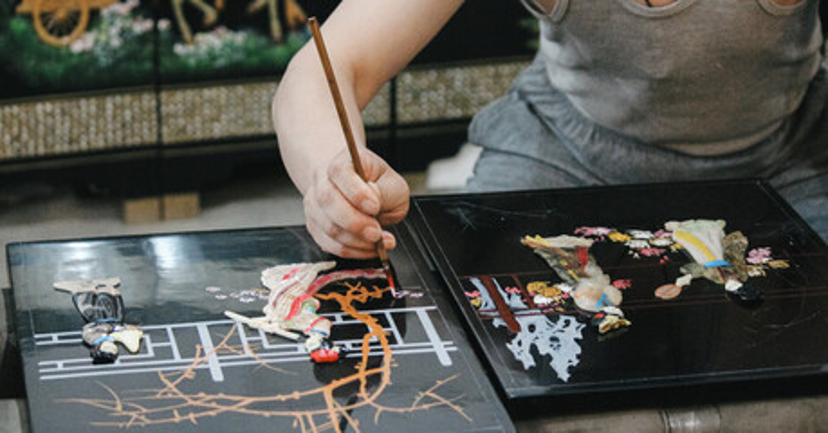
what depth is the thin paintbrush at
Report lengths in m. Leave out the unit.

1.26

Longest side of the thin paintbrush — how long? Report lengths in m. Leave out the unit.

0.18

